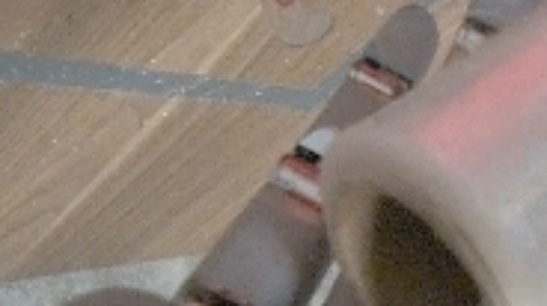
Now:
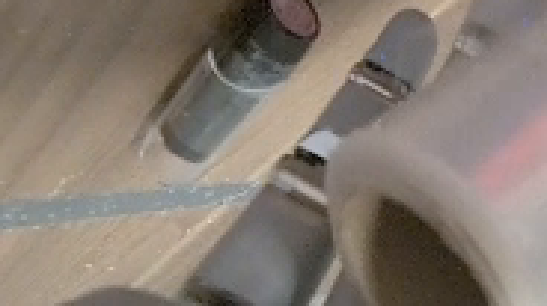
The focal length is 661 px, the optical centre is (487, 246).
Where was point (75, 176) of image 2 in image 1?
[34, 32]
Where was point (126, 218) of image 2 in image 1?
[84, 92]
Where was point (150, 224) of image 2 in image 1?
[108, 104]
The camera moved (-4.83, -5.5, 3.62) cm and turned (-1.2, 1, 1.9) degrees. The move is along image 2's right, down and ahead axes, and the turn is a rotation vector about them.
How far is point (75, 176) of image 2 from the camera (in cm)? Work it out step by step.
Match in image 1: (34, 32)
Lens distortion: small, but non-square pixels can throw off triangulation
Depth ≈ 21.4 cm
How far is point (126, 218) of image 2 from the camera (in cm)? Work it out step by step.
Match in image 1: (84, 92)
Lens distortion: small, but non-square pixels can throw off triangulation
Depth ≈ 26.0 cm
